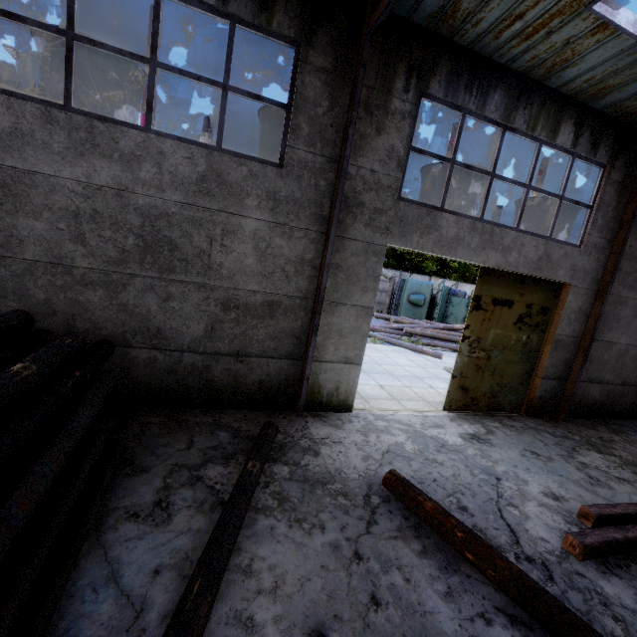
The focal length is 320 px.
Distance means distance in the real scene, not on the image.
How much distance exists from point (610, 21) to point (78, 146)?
8899 millimetres

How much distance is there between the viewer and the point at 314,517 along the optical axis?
4.22 meters

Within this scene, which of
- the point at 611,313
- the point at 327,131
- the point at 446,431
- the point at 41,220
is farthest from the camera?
the point at 611,313

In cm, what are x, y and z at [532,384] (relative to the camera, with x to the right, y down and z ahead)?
(618, 191, 917)

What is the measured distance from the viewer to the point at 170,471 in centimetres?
457

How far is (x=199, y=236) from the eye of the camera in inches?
224

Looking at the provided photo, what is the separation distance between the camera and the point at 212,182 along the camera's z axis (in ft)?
18.2

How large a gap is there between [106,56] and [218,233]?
105 meters

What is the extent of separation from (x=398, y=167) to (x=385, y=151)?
408mm

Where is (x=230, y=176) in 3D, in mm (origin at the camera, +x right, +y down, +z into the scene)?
(-1552, -2500, 5613)

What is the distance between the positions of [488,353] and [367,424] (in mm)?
3989

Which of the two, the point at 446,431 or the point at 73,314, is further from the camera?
the point at 446,431

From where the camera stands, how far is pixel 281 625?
9.59 feet

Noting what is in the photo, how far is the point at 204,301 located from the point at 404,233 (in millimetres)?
4321

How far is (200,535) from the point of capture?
3660 mm

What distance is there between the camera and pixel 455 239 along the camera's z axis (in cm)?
718

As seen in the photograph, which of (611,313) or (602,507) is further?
(611,313)

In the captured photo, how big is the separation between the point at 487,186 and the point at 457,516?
21.8ft

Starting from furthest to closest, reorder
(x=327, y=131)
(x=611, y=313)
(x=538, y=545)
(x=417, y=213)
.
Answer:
(x=611, y=313), (x=417, y=213), (x=327, y=131), (x=538, y=545)

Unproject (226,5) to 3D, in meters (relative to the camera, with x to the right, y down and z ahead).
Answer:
(-1.46, -4.97, 5.05)

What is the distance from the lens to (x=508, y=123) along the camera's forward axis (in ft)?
22.7

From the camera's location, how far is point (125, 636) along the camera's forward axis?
264 cm
